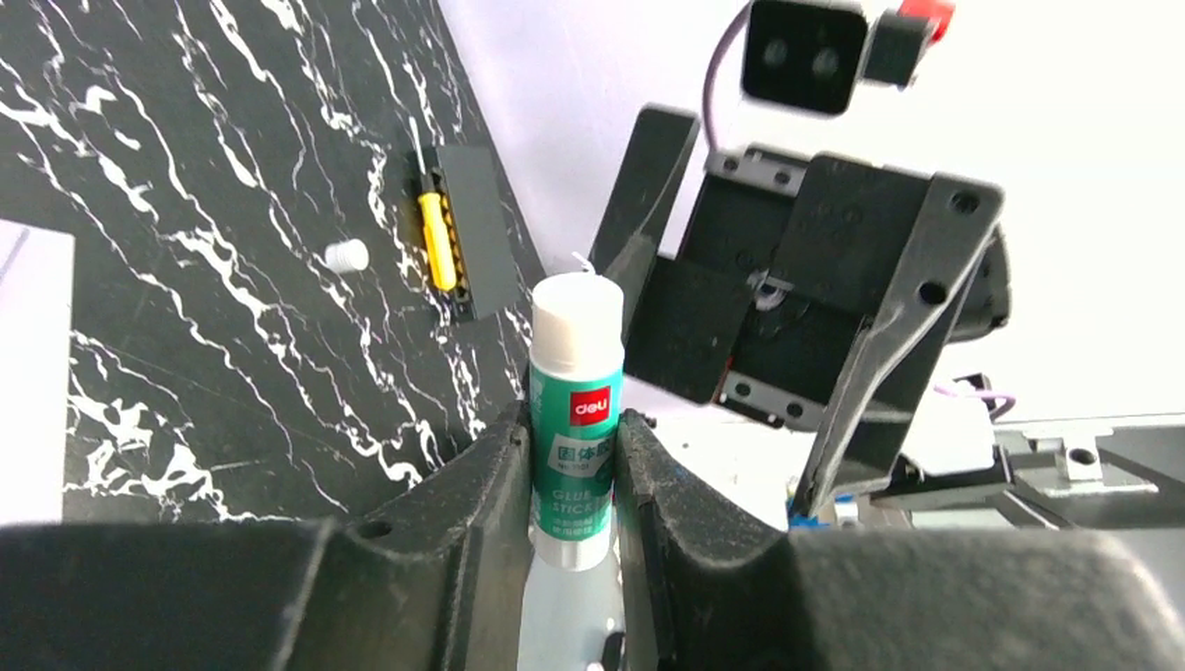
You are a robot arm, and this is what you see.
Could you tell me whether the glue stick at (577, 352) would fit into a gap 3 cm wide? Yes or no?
Yes
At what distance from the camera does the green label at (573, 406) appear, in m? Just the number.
0.120
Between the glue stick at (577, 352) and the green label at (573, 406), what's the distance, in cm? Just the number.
1.2
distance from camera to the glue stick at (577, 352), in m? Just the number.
0.114
